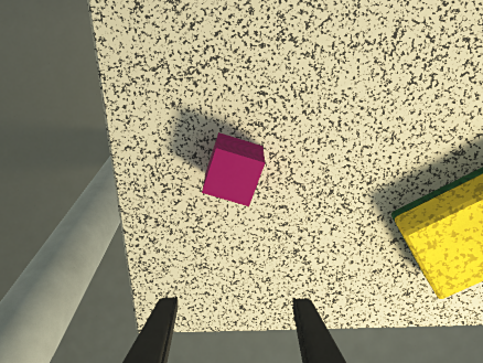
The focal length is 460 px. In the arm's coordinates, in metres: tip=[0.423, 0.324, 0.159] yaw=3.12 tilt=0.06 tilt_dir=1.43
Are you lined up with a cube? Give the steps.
Cube: pixel (234, 169)
Spot straight below the gripper: (237, 174)
Gap right in the picture ~ -0.002 m
Gap up in the picture ~ 0.004 m
Picture right, in the arm's axes = (cos(yaw), sin(yaw)) = (cos(3.12), sin(3.12)) = (-1.000, 0.022)
Picture up, in the arm's axes = (-sin(yaw), cos(yaw)) = (-0.022, -1.000)
Move = gap right * picture right + gap up * picture up = -0.002 * (-1.000, 0.022) + 0.004 * (-0.022, -1.000) = (0.002, -0.004) m
New position = tip + move = (0.423, 0.324) + (0.002, -0.004) = (0.425, 0.320) m
Length of the move = sqrt(0.002**2 + (-0.004)**2) = 0.004 m
Lined up (within 0.02 m)? 0.004 < 0.02, so yes
